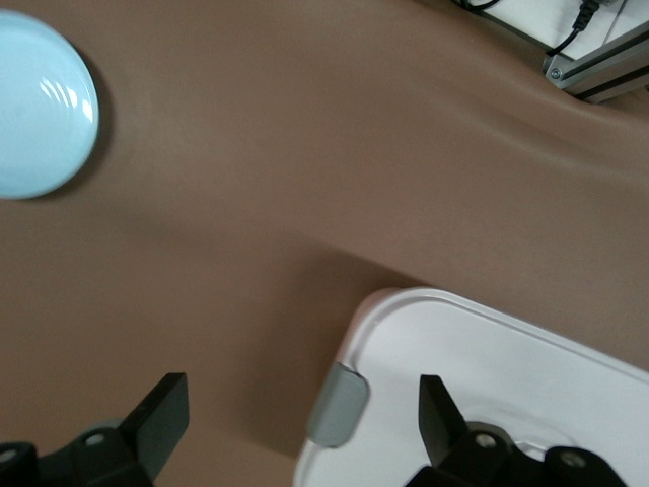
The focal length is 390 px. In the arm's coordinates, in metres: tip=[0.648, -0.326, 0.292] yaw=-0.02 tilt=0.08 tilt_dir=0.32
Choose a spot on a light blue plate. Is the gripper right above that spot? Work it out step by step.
Light blue plate: at (48, 95)
Spot straight below the gripper: (301, 285)
Gap right in the image ~ -0.266 m
Gap up in the image ~ 0.214 m
Image right, in the arm's axes = (cos(yaw), sin(yaw)) = (cos(-0.02), sin(-0.02)) = (1.000, -0.020)
Image up, in the arm's axes = (-sin(yaw), cos(yaw)) = (0.020, 1.000)
Move = gap right * image right + gap up * image up = -0.266 * (1.000, -0.020) + 0.214 * (0.020, 1.000) = (-0.262, 0.219) m
Goal = tip + move = (0.648, -0.326) + (-0.262, 0.219) = (0.386, -0.107) m
Length of the move = sqrt((-0.262)**2 + 0.219**2) = 0.341 m
Lined up (within 0.02 m)? 0.341 >= 0.02, so no
